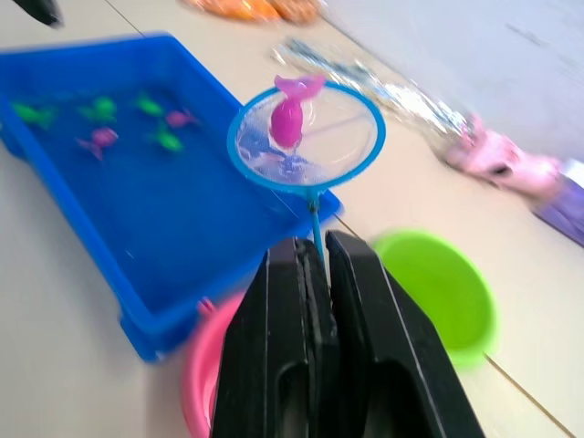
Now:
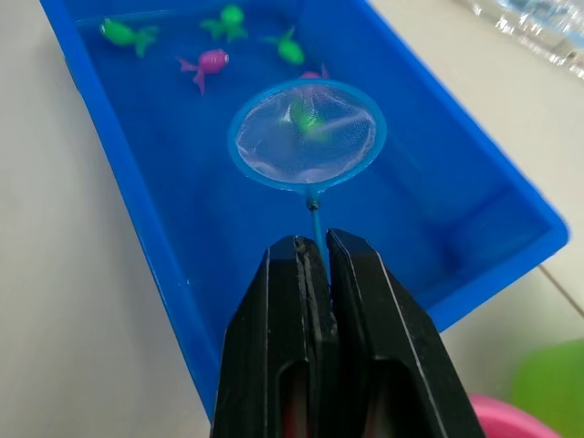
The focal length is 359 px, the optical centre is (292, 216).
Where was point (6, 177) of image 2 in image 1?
[15, 235]
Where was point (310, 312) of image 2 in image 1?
on the gripper
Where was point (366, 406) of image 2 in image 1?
on the gripper
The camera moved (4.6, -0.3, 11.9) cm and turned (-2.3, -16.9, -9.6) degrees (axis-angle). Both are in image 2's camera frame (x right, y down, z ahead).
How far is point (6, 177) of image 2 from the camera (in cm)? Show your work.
Same point in image 1: (15, 235)
Lens distortion: small
Corrected for the turn = (15, 235) rotated by (2.3, 16.9, 9.6) degrees = (157, 187)
Shift in x = 157 − 6 = 151 px
Pixels from centre = 157 − 292 = -135 px
Depth = (focal length × move right − pixels from centre × move ahead) / shift = (359 × 4.6 − (-135) × 11.9) / 151 = (1651.4 − (-1606.5)) / 151 = 3257.9 / 151 = 21.6 cm
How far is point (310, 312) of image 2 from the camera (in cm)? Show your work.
Same point in image 1: it moves with the camera, so can't triangulate
Depth by eye ≈ 6.4 cm
